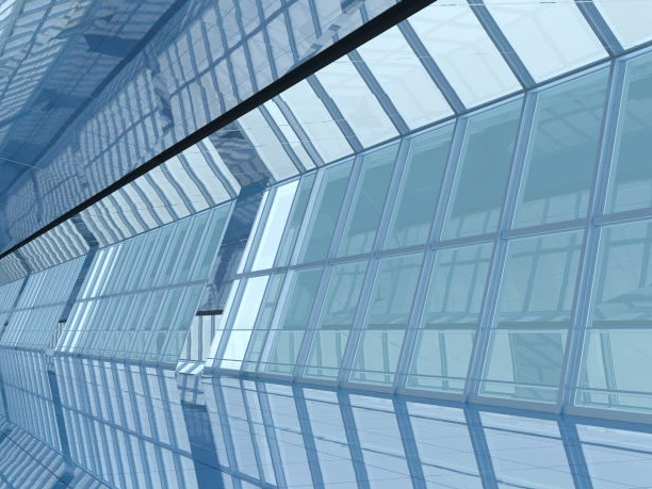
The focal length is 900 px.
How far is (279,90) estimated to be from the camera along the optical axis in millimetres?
10738

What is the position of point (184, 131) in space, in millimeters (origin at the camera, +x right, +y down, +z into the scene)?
(-2027, -1611, 13074)

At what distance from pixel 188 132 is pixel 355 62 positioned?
167 inches

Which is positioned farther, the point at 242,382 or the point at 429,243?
the point at 242,382

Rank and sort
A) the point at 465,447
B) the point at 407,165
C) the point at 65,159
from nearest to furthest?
1. the point at 465,447
2. the point at 65,159
3. the point at 407,165

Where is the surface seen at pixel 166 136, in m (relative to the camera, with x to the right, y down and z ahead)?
(-2.37, -1.59, 13.58)

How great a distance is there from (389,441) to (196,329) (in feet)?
45.5

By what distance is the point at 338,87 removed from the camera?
10.9 meters

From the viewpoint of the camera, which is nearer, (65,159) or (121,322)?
(65,159)

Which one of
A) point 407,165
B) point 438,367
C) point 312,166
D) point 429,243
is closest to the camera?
point 429,243

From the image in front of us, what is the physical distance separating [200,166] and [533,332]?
92.5 ft

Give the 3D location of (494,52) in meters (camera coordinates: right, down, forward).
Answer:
(1.96, -2.18, 10.24)

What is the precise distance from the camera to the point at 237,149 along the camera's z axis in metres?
15.4

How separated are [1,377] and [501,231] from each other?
11.4 meters

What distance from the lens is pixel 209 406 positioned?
12.2 metres

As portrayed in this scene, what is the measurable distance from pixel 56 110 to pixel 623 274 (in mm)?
37109

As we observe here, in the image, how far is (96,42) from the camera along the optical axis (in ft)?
32.9

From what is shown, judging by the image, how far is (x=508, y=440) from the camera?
8.32 metres

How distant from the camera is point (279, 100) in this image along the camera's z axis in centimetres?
1120

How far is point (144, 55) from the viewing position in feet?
33.4

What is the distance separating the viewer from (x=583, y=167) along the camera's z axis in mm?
45648

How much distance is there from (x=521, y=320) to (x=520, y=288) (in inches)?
54.8

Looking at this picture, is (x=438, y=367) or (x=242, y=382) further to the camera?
(x=438, y=367)
